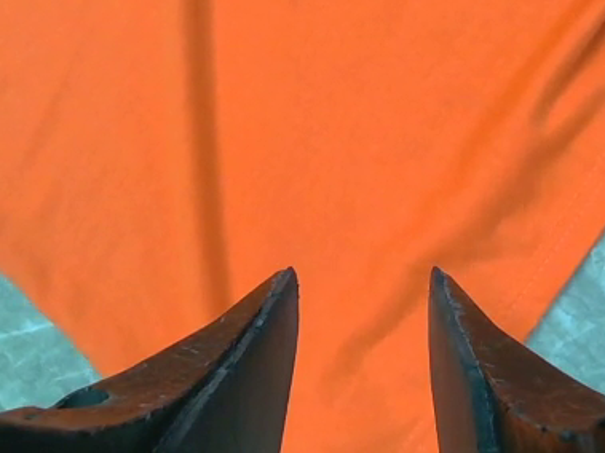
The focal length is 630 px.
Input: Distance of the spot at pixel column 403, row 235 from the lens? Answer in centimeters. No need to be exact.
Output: 27 cm.
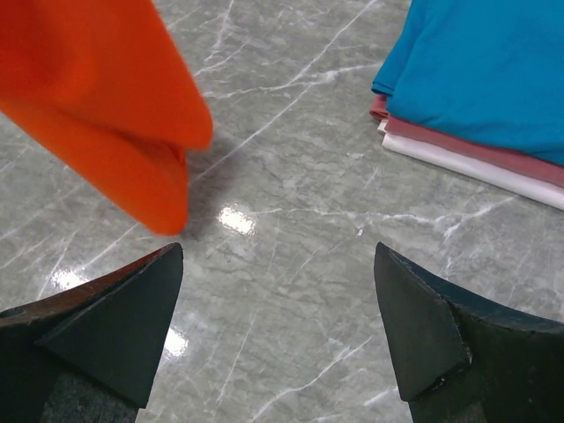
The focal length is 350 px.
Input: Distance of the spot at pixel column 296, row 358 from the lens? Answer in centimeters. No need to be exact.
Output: 32 cm.
